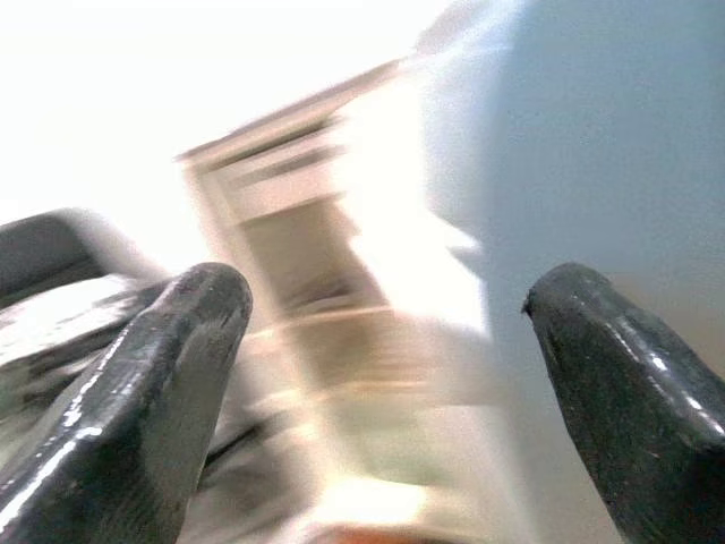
Camera-to-surface at 617,406 range?
A. 13.4 centimetres B. 7.0 centimetres
B.
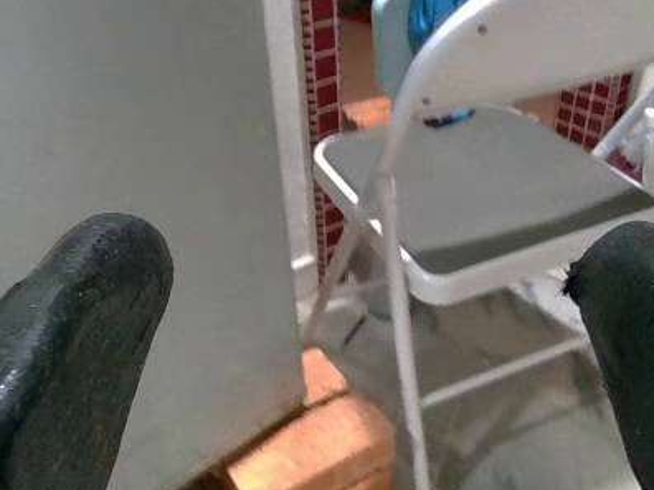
Camera-to-surface at 369,475 range?
A. 86.9 centimetres B. 160.3 centimetres
A.
